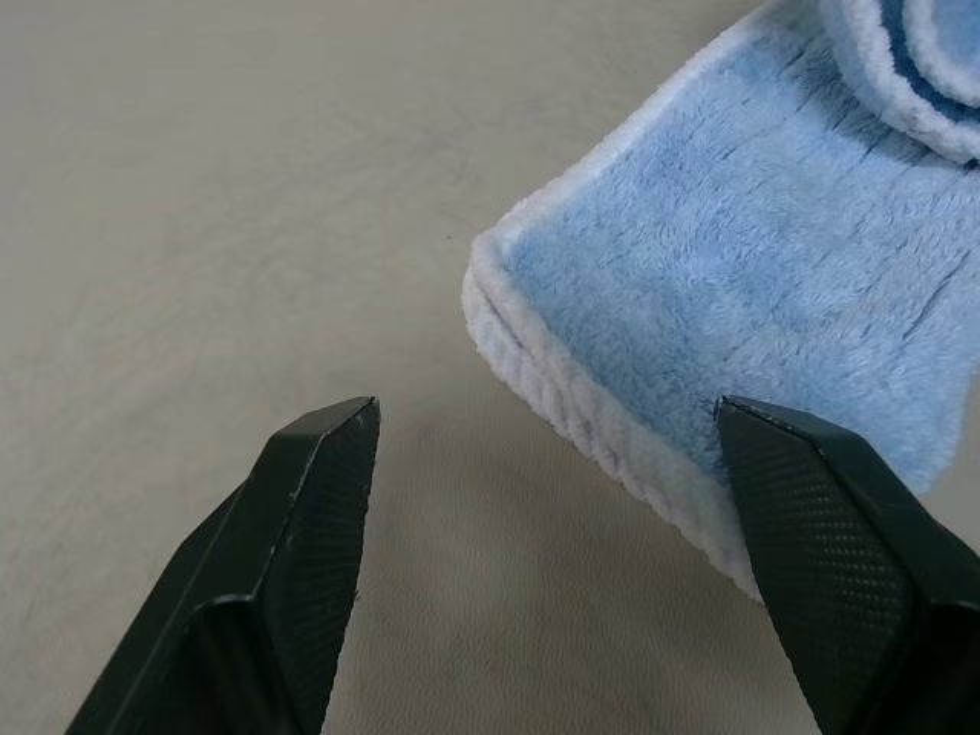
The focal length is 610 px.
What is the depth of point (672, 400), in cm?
10.5
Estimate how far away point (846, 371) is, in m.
0.11
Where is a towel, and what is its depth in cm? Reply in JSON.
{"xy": [760, 244], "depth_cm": 12.7}
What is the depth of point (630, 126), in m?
0.14
